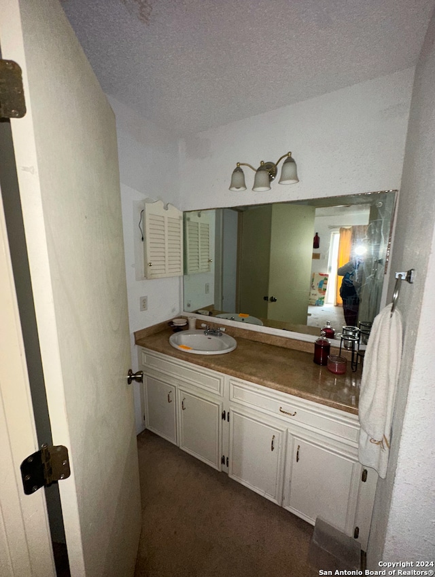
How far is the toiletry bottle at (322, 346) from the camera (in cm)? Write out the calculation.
Opposite edges: (323, 330), (320, 366)
Real span ≈ 20.5 cm
Span in pixels = sqrt((323 - 320)^2 + (366 - 330)^2) = 36 px
Focal length ≈ 230 px
Depth = focal length * real span / span in pixels = 230 * 20.5 / 36 = 131.0 cm
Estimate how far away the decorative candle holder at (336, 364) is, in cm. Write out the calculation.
Opposite edges: (326, 364), (347, 364)
Real span ≈ 10.9 cm
Span in pixels = 347 - 326 = 21 px
Depth = focal length * real span / span in pixels = 230 * 10.9 / 21 = 119.4 cm
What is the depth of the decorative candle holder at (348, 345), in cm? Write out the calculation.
Opposite edges: (356, 326), (352, 371)
Real span ≈ 25.4 cm
Span in pixels = sqrt((356 - 352)^2 + (371 - 326)^2) = 45 px
Depth = focal length * real span / span in pixels = 230 * 25.4 / 45 = 129.8 cm
